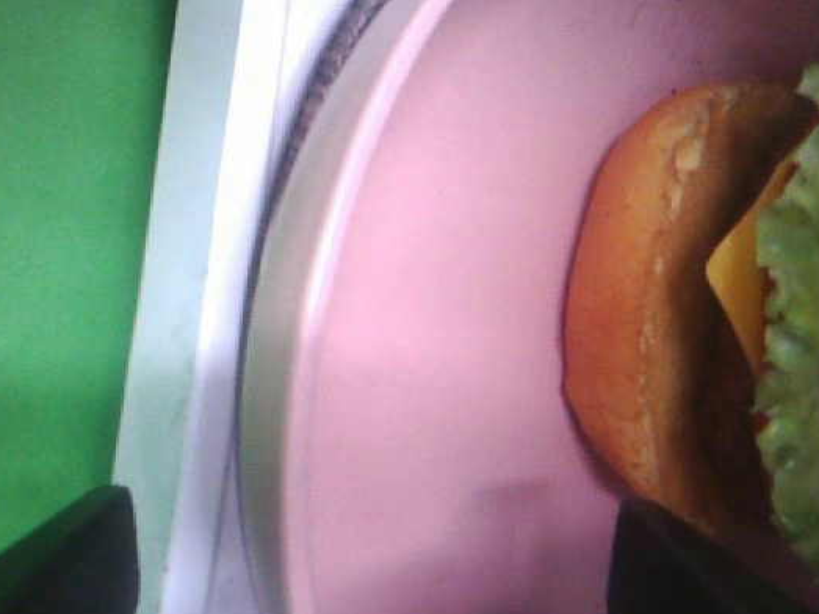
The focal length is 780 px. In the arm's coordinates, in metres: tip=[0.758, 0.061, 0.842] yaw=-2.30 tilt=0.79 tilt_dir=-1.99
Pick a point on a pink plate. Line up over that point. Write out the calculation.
Pink plate: pixel (431, 439)
Going straight down, the gripper lands at: (333, 526)
Error right in the image ≈ 0.023 m
Error up in the image ≈ 0.011 m
Image right, in the arm's axes = (cos(yaw), sin(yaw)) = (cos(-2.30), sin(-2.30)) = (-0.666, -0.746)
Image up, in the arm's axes = (-sin(yaw), cos(yaw)) = (0.746, -0.666)
Move = error right × image right + error up × image up = 0.023 × (-0.666, -0.746) + 0.011 × (0.746, -0.666) = (-0.007, -0.024) m
Target = tip + move = (0.758, 0.061) + (-0.007, -0.024) = (0.751, 0.037) m
Distance to move = √((-0.007)² + (-0.024)²) = 0.025 m
Lined up before moving (within 0.02 m)? 0.025 ≥ 0.02, so no
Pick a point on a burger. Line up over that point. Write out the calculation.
Burger: pixel (736, 312)
Going straight down, the gripper lands at: (333, 526)
Error right in the image ≈ 0.049 m
Error up in the image ≈ 0.036 m
Image right, in the arm's axes = (cos(yaw), sin(yaw)) = (cos(-2.30), sin(-2.30)) = (-0.666, -0.746)
Image up, in the arm's axes = (-sin(yaw), cos(yaw)) = (0.746, -0.666)
Move = error right × image right + error up × image up = 0.049 × (-0.666, -0.746) + 0.036 × (0.746, -0.666) = (-0.006, -0.061) m
Target = tip + move = (0.758, 0.061) + (-0.006, -0.061) = (0.752, 0.000) m
Distance to move = √((-0.006)² + (-0.061)²) = 0.061 m
Lined up before moving (within 0.02 m)? 0.061 ≥ 0.02, so no
